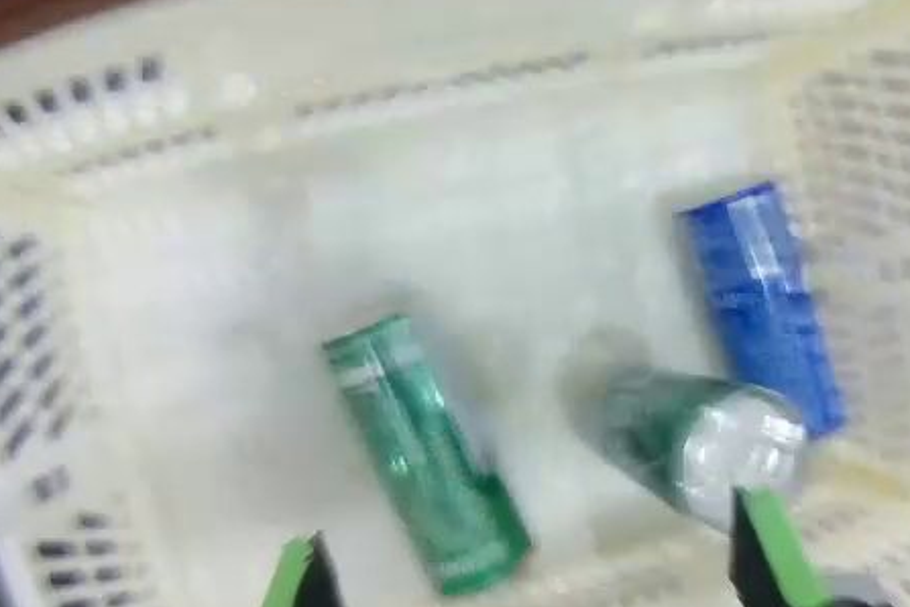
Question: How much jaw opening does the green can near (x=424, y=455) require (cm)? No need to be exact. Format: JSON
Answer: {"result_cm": 4}

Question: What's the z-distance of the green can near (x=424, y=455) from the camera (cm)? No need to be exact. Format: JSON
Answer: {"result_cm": 31}

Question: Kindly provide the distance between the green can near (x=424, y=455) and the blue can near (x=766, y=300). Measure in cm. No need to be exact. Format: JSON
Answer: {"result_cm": 17}

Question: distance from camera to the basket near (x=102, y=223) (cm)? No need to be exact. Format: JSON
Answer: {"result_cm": 31}

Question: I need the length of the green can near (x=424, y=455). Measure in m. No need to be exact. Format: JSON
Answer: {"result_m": 0.13}

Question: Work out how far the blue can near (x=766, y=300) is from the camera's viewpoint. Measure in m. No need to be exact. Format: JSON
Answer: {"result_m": 0.33}

